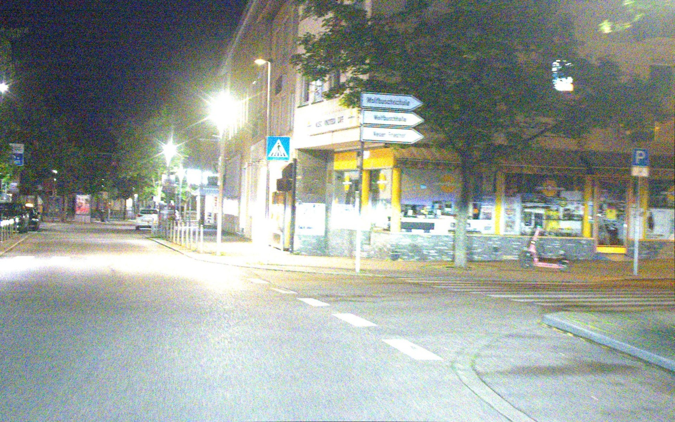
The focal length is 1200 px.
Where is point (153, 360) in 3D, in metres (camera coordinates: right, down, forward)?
(-1.65, 1.38, 10.92)

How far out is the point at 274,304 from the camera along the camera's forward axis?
1697 centimetres

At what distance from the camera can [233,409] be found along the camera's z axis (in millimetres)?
8454

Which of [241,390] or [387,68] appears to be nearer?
[241,390]

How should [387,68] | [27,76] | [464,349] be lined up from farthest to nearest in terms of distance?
1. [387,68]
2. [27,76]
3. [464,349]

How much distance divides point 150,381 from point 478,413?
9.29 feet

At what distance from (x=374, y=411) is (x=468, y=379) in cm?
155

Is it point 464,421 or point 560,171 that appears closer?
point 464,421

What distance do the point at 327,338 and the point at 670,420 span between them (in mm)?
5132

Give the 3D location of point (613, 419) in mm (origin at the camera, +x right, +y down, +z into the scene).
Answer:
(1884, 1426, 8146)

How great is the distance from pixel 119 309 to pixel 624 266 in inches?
714

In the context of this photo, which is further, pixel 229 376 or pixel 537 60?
pixel 537 60

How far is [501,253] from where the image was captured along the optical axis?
3344 cm

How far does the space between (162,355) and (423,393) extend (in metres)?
3.09

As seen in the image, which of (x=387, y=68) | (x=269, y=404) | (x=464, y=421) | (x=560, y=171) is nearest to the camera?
(x=464, y=421)

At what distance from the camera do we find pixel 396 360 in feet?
35.7

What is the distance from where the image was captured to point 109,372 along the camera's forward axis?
33.3 feet

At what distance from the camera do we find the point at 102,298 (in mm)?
17831

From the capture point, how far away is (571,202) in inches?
1364

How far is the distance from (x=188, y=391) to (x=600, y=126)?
20441 millimetres

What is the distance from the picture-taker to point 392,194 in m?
33.8

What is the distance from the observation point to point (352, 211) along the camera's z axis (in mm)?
39129

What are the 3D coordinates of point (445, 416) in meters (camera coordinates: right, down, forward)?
(0.75, 1.41, 8.18)
